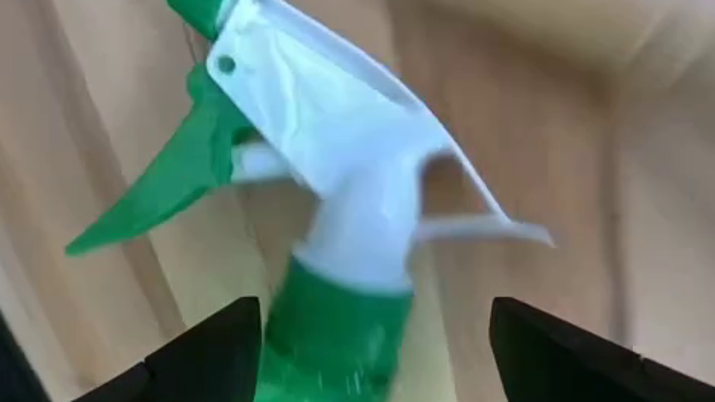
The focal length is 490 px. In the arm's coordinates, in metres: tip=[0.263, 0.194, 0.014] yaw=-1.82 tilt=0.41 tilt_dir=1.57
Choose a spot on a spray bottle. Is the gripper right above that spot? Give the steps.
Spray bottle: pixel (329, 322)
Spot straight below the gripper: (386, 314)
Offset right in the image ≈ -0.010 m
Offset up in the image ≈ -0.001 m
Image right, in the arm's axes = (cos(yaw), sin(yaw)) = (cos(-1.82), sin(-1.82)) = (-0.247, -0.969)
Image up, in the arm's axes = (-sin(yaw), cos(yaw)) = (0.969, -0.247)
Move = offset right × image right + offset up × image up = -0.010 × (-0.247, -0.969) + (-0.001) × (0.969, -0.247) = (0.002, 0.010) m
New position = tip + move = (0.263, 0.194) + (0.002, 0.010) = (0.265, 0.204) m
Length of the move = √(0.002² + 0.010²) = 0.010 m
Lined up (within 0.02 m)? 0.010 < 0.02, so yes
